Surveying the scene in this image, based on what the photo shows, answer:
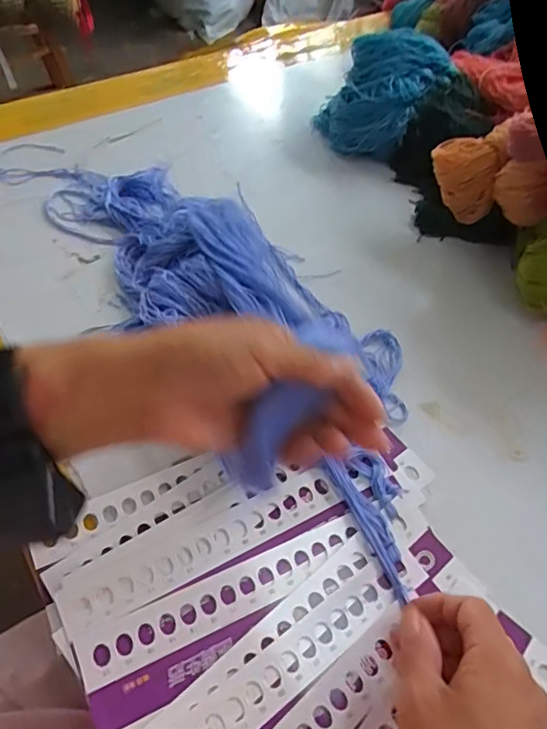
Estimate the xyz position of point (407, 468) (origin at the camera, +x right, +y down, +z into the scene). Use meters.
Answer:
(0.102, 0.080, 0.402)

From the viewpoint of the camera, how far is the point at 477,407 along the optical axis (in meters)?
0.445

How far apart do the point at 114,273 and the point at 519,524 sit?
41.1 cm

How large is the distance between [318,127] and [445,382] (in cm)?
39.9

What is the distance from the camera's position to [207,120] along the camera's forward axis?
66.6cm

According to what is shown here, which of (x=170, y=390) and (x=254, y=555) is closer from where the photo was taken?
(x=170, y=390)

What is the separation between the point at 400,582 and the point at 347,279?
0.285 meters

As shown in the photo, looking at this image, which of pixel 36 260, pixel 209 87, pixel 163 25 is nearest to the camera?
pixel 36 260

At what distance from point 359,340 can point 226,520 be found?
0.666 feet

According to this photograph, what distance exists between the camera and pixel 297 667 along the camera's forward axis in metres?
0.316

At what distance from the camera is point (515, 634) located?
34.2 cm

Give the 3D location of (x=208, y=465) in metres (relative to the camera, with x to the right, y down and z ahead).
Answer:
(-0.048, 0.075, 0.388)

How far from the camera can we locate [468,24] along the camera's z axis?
2.381 feet

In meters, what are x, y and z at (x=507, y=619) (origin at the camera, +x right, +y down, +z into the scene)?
(0.155, 0.168, 0.346)

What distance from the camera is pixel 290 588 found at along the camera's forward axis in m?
0.342

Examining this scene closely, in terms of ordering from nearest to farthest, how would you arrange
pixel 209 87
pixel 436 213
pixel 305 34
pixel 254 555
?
1. pixel 254 555
2. pixel 436 213
3. pixel 209 87
4. pixel 305 34

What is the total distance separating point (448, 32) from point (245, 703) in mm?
847

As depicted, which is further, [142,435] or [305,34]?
[305,34]

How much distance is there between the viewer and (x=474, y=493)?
39.8 centimetres

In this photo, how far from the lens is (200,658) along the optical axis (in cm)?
31.4

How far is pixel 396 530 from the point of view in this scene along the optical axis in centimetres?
36.9

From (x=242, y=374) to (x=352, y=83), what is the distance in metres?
0.491
